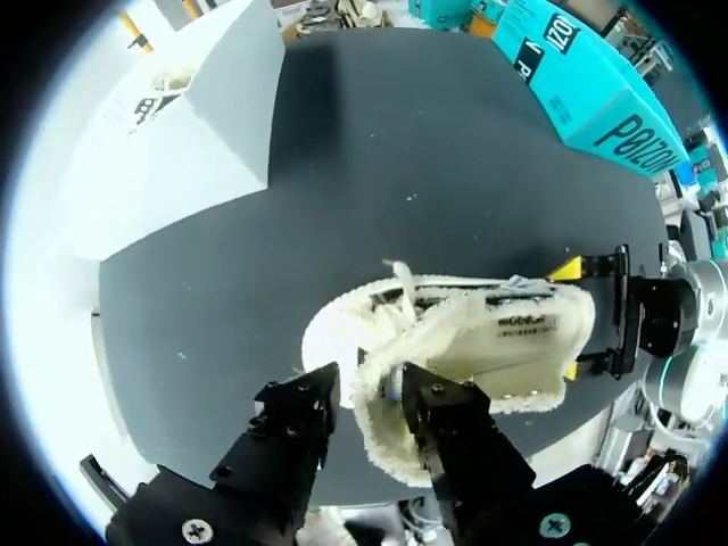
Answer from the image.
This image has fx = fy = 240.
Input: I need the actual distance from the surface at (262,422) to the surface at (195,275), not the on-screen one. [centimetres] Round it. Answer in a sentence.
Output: The 3D distance between the surface at (262,422) and the surface at (195,275) comes to 21 cm.
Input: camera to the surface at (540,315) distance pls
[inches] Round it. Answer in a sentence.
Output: From the lens, the surface at (540,315) is about 7 in away.
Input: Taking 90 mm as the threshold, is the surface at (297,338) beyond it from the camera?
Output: yes
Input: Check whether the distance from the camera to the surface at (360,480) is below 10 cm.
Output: no
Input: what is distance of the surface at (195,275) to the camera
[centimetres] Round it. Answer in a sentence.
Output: In camera coordinates, the surface at (195,275) has a depth of 20 cm.
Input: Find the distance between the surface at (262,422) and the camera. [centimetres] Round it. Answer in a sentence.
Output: The range from the camera to the surface at (262,422) is 6 cm.
